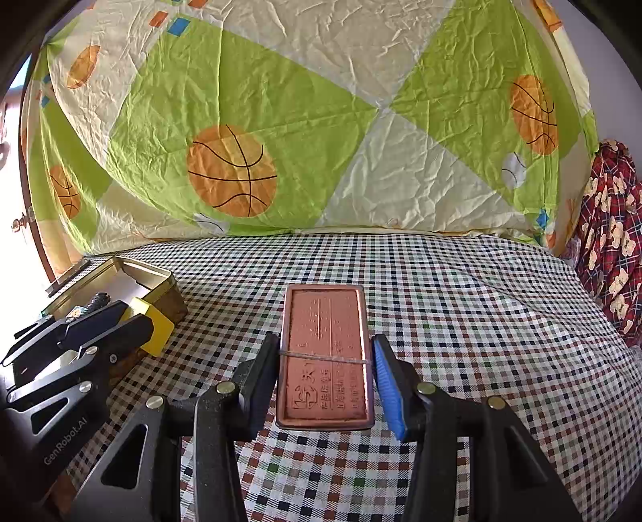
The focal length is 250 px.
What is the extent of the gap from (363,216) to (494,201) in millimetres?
243

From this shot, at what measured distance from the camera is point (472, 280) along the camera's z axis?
0.277 metres

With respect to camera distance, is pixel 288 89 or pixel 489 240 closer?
pixel 288 89

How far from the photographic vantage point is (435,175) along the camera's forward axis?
0.337 metres

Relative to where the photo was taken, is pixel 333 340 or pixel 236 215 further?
pixel 236 215

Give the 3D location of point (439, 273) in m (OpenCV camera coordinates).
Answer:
(0.152, -0.004, 0.299)

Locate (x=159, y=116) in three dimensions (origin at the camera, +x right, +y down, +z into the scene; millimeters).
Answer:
(-280, -273, 282)

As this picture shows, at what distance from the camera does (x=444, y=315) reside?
236 millimetres

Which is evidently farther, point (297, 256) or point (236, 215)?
point (236, 215)

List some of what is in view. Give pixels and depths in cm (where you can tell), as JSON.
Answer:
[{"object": "flat copper-red rectangular case", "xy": [325, 353], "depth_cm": 10.8}, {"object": "tin box", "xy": [159, 277]}]

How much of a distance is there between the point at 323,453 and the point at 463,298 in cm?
22.5

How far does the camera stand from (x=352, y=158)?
0.334 meters

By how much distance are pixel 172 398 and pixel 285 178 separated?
1.059 feet

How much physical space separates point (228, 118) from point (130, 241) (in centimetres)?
36.5

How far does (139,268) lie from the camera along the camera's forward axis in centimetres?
27.7

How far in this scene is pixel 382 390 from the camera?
9.3 cm

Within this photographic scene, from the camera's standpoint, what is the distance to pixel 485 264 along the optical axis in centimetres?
30.5

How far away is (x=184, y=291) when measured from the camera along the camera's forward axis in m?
0.297
